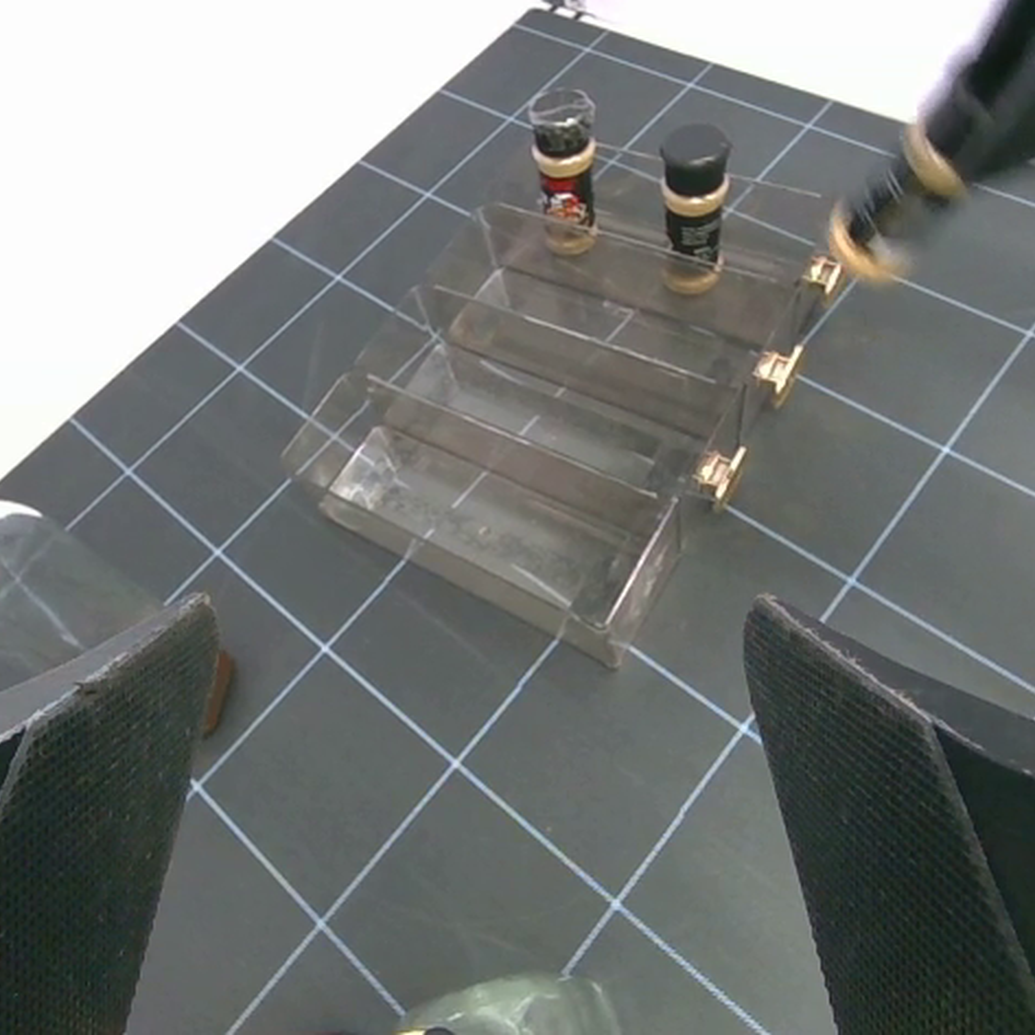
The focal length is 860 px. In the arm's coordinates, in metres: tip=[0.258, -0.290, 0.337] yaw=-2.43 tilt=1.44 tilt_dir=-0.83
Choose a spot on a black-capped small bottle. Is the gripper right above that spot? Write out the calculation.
Black-capped small bottle: at (694, 149)
Where the gripper would land: (617, 895)
Error right in the picture ~ 0.086 m
Error up in the picture ~ 0.386 m
Picture right, in the arm's axes = (cos(yaw), sin(yaw)) = (cos(-2.43), sin(-2.43)) = (-0.757, -0.653)
Picture up, in the arm's axes = (-sin(yaw), cos(yaw)) = (0.653, -0.757)
Move = error right * picture right + error up * picture up = 0.086 * (-0.757, -0.653) + 0.386 * (0.653, -0.757) = (0.187, -0.348) m
Goal = tip + move = (0.258, -0.290) + (0.187, -0.348) = (0.445, -0.638) m
Distance to move = sqrt(0.187**2 + (-0.348)**2) = 0.395 m
Lined up (within 0.02 m)? 0.395 >= 0.02, so no
